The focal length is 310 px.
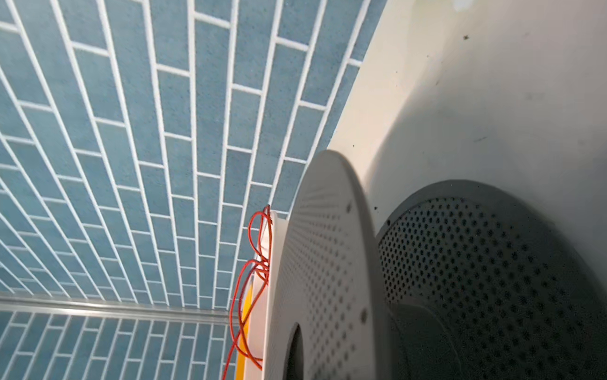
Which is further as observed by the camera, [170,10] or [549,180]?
[170,10]

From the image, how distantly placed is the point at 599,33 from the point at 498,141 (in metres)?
0.042

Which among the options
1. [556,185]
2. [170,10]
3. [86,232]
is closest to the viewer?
[556,185]

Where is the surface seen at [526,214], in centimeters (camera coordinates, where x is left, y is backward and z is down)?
(-7.8, -10.7, 0.8)

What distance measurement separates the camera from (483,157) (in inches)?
5.58

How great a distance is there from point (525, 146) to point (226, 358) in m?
0.928

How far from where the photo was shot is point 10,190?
0.530 metres

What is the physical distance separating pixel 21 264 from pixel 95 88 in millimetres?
548

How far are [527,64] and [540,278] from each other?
3.23 inches

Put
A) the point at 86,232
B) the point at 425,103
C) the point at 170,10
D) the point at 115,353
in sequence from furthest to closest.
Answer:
the point at 115,353 > the point at 86,232 > the point at 170,10 > the point at 425,103

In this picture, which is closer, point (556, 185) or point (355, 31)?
point (556, 185)

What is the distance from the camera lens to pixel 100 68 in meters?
0.385

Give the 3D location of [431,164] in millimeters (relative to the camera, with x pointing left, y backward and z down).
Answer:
(-73, -180, -13)

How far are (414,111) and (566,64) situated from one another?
0.325 ft

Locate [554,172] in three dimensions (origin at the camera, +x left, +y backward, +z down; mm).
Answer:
(-86, -107, -5)

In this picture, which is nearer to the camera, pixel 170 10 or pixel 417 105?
pixel 417 105

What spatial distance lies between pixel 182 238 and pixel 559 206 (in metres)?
0.635

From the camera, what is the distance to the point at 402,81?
0.774ft

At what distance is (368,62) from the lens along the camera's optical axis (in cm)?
31.3

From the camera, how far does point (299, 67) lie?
0.383m

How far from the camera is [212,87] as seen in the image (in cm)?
40.0

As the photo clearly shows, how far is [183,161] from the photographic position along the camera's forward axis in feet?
1.603

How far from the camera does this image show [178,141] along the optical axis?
1.506 ft
